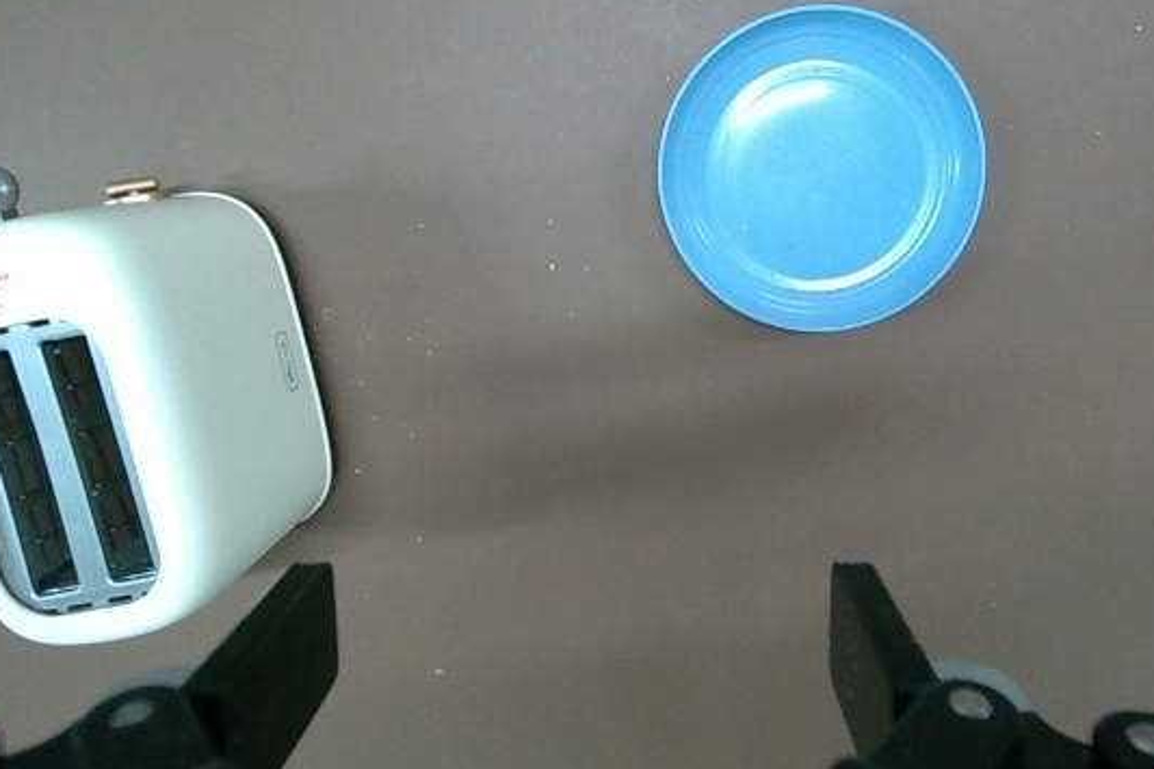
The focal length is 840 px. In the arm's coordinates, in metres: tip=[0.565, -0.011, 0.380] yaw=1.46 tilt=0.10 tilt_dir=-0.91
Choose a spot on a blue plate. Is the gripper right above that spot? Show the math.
Blue plate: pixel (821, 144)
Going straight down, the gripper lands at: (667, 262)
Offset right in the image: about 0.097 m
Offset up in the image: about 0.075 m
Image right, in the arm's axes = (cos(yaw), sin(yaw)) = (cos(1.46), sin(1.46)) = (0.111, 0.994)
Image up, in the arm's axes = (-sin(yaw), cos(yaw)) = (-0.994, 0.111)
Move = offset right * image right + offset up * image up = 0.097 * (0.111, 0.994) + 0.075 * (-0.994, 0.111) = (-0.064, 0.105) m
Goal = tip + move = (0.565, -0.011) + (-0.064, 0.105) = (0.501, 0.094) m
Distance to move = sqrt((-0.064)^2 + 0.105^2) = 0.123 m
Lined up (within 0.02 m)? 0.123 >= 0.02, so no
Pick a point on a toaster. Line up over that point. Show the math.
Toaster: pixel (135, 438)
Going straight down, the gripper lands at: (667, 262)
Offset right in the image: about -0.255 m
Offset up in the image: about -0.060 m
Image right, in the arm's axes = (cos(yaw), sin(yaw)) = (cos(1.46), sin(1.46)) = (0.111, 0.994)
Image up, in the arm's axes = (-sin(yaw), cos(yaw)) = (-0.994, 0.111)
Move = offset right * image right + offset up * image up = -0.255 * (0.111, 0.994) + (-0.060) * (-0.994, 0.111) = (0.031, -0.260) m
Goal = tip + move = (0.565, -0.011) + (0.031, -0.260) = (0.596, -0.271) m
Distance to move = sqrt(0.031^2 + (-0.260)^2) = 0.262 m
Lined up before moving (within 0.02 m)? 0.262 >= 0.02, so no
